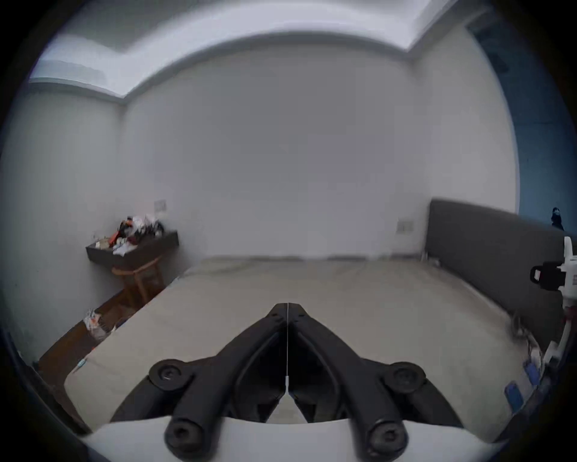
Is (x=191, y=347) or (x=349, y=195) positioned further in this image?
(x=349, y=195)

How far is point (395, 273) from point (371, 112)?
123.1 cm

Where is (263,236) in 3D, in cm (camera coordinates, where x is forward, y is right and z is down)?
(132.5, -19.8, 4.1)

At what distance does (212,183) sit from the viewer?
4.077 feet

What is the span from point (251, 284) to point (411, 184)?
56.54 inches

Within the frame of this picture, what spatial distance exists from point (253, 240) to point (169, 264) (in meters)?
0.988

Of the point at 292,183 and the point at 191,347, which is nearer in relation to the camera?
the point at 191,347

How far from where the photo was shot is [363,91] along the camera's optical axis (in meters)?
0.974

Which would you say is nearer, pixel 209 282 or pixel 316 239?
pixel 209 282

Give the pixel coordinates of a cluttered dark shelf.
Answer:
[133, 247]

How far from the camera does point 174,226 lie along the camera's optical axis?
4.437 feet

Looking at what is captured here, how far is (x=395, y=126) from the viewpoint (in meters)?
1.030

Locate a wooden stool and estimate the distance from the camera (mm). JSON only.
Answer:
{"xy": [142, 289], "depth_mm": 892}

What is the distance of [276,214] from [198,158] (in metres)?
0.809

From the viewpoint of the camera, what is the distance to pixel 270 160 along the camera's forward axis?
3.867 ft

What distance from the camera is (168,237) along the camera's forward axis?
1.251m

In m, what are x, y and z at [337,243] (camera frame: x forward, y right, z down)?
(1.300, 0.380, 0.090)

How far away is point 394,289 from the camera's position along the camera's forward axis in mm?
836

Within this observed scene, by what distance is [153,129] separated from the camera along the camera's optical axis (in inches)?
44.13
